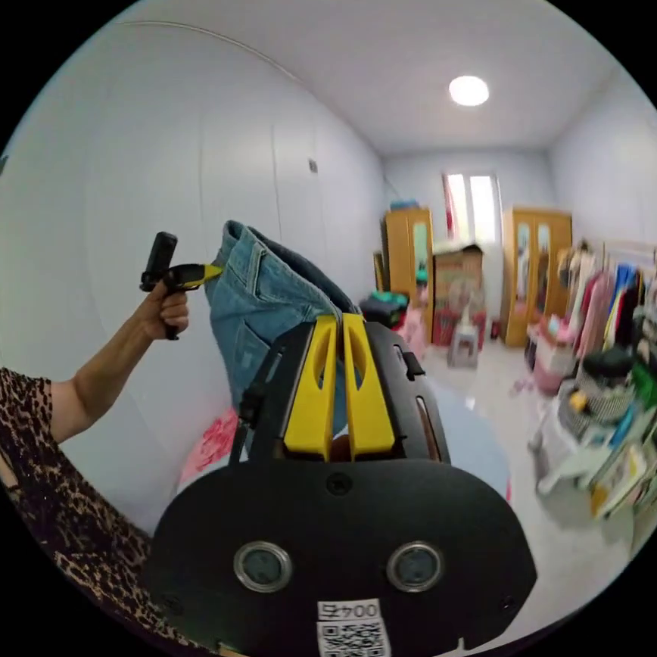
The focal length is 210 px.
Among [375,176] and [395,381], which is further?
[375,176]

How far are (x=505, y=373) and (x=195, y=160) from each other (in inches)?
136.57

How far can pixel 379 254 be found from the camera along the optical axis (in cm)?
288.7

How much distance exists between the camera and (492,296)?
278.5 cm

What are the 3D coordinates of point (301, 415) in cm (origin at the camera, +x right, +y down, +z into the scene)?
(-0.9, 3.0, 6.9)

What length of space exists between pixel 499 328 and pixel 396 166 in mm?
3235

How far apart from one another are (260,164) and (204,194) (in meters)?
0.51

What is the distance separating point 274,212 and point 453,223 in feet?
9.69

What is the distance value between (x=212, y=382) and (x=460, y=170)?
423.1 centimetres

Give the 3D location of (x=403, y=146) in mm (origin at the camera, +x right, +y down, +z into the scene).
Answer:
(1167, -2963, 2524)

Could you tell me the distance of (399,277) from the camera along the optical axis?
9.684 ft

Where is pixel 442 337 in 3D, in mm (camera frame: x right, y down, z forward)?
(1701, 142, 2860)

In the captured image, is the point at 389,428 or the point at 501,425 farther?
the point at 501,425

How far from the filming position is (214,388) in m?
1.07

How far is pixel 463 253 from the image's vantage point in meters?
2.33

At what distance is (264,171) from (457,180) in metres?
3.19

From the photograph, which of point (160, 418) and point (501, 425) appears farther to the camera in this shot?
point (501, 425)

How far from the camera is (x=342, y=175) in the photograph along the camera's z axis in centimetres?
199.0

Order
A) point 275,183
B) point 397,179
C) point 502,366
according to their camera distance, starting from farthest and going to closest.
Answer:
point 397,179 → point 502,366 → point 275,183

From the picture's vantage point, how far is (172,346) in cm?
87.3

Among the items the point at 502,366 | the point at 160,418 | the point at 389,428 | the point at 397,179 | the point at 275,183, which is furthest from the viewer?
the point at 397,179

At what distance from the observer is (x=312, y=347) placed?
0.314ft

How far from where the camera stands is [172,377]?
0.88 metres
